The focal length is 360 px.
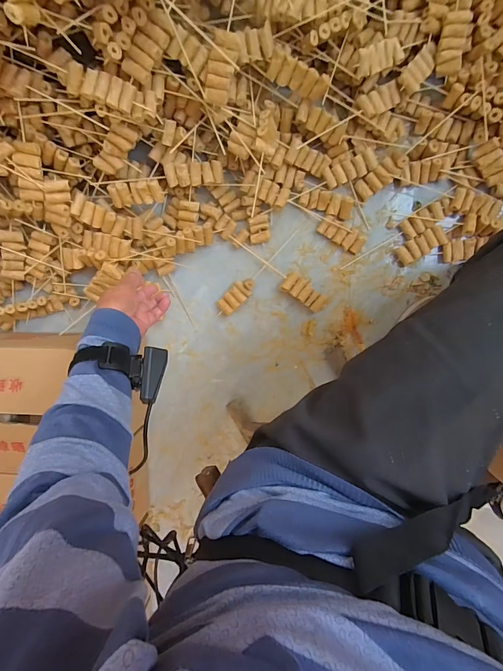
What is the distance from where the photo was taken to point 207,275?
28.85 inches

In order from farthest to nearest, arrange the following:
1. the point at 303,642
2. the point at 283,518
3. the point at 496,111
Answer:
the point at 496,111 > the point at 283,518 > the point at 303,642

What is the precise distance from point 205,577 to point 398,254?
616 mm

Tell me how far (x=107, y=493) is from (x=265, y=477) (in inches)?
5.88

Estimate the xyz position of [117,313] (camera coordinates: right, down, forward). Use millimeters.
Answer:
(-173, -29, 461)

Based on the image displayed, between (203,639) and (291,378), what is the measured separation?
554mm

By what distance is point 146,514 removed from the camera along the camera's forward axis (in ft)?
2.592

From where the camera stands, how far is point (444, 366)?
0.302m

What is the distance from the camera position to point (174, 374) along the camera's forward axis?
0.771 metres

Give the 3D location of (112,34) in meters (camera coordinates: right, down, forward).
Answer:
(-0.186, -0.401, 0.476)

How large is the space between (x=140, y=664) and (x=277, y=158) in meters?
0.680

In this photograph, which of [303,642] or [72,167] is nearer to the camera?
[303,642]

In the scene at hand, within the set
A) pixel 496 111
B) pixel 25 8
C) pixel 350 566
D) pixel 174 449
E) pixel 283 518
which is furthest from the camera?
pixel 174 449

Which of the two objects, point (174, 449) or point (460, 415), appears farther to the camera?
point (174, 449)

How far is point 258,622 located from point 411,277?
63.5 cm

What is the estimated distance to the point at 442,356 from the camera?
0.304 m

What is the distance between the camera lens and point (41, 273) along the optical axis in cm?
70.1

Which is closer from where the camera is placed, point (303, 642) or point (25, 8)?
point (303, 642)

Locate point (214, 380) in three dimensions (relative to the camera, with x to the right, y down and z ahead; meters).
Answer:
(-0.079, 0.097, 0.766)

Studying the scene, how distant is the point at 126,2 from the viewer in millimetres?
468

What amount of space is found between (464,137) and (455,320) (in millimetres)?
517

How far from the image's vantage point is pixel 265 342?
2.451ft

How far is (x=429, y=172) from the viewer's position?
0.647 m
